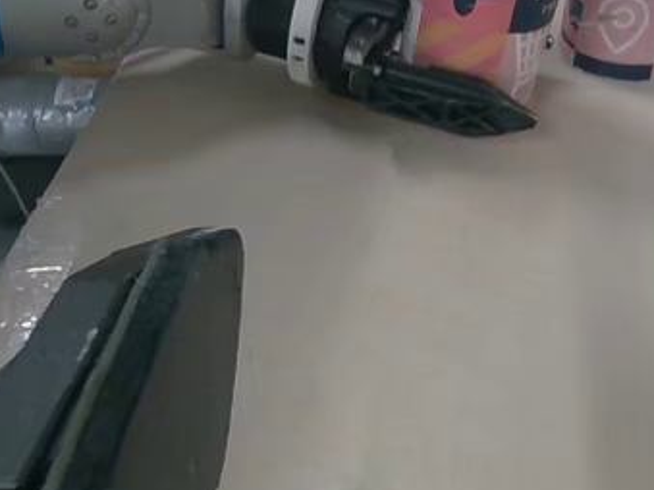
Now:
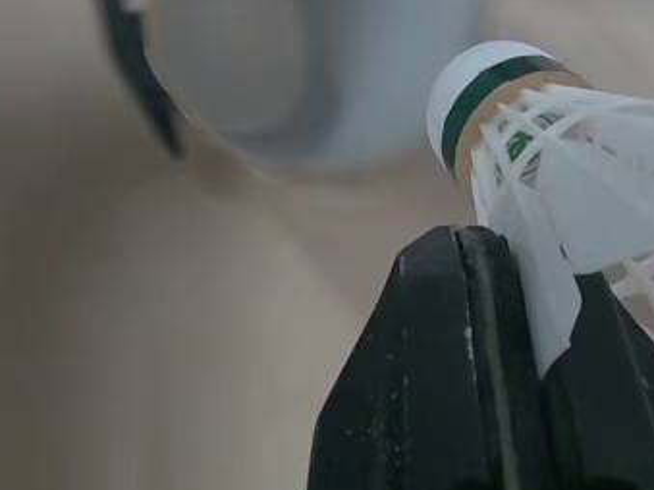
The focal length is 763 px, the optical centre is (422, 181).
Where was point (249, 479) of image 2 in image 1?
out of view
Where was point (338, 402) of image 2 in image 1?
on the gripper
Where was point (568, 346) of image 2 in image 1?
on the gripper
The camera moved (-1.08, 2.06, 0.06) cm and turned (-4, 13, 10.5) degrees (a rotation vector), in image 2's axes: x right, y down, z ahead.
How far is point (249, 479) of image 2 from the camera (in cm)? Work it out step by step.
Match in image 1: out of view, so can't triangulate
Depth by eye ≈ 18.7 cm
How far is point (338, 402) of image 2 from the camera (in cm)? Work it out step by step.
Match in image 1: it moves with the camera, so can't triangulate
Depth by eye ≈ 6.5 cm
